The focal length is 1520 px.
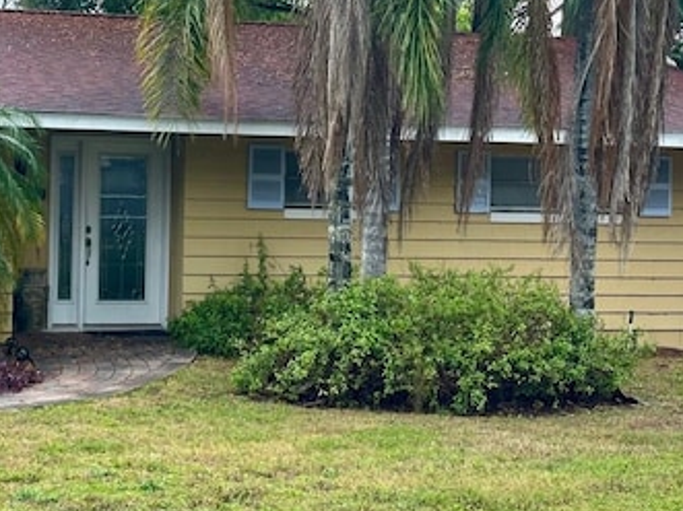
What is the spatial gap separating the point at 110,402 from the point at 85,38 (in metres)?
6.41

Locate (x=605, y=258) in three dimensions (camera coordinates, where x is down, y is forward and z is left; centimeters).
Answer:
(3, 1715, -292)

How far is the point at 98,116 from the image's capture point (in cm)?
1424

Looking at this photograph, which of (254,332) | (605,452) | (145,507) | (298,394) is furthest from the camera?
(254,332)

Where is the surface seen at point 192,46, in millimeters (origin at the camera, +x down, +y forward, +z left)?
(-1847, 13362, 1309)

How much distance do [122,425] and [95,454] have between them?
122 centimetres

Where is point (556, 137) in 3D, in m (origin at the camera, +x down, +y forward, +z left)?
(-1.00, 12.91, -1.79)

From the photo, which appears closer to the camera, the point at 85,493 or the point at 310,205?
the point at 85,493

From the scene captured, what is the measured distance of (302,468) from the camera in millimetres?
9002

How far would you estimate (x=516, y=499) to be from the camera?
8256 mm

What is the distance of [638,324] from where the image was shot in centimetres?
1738

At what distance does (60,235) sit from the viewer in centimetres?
1583

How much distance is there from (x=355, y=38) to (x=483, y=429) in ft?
10.8

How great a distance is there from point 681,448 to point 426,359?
7.14ft

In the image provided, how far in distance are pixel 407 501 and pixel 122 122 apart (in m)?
7.13

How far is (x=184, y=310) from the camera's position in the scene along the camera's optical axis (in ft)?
51.5

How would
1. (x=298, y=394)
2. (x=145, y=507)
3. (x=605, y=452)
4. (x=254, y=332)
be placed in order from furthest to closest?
(x=254, y=332), (x=298, y=394), (x=605, y=452), (x=145, y=507)

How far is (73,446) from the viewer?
9.53 meters

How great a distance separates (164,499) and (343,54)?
5.03 m

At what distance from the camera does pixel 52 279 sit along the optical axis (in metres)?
15.8

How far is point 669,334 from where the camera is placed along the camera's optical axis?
1750 cm

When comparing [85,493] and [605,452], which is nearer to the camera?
[85,493]

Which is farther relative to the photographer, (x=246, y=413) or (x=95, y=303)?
(x=95, y=303)
